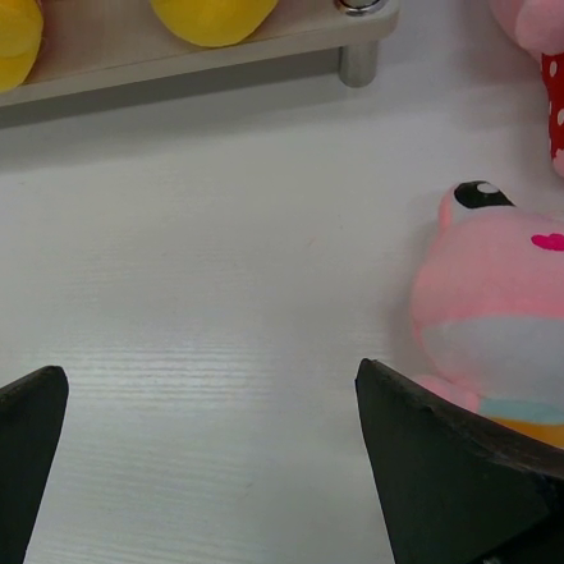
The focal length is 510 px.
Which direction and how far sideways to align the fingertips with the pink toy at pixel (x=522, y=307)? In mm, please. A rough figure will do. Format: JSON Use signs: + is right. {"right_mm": 122}
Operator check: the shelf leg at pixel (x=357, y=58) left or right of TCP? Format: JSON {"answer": "right"}
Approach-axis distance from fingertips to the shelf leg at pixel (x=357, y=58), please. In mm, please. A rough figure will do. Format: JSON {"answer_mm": 239}
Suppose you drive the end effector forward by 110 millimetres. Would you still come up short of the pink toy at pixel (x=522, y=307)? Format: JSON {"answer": false}
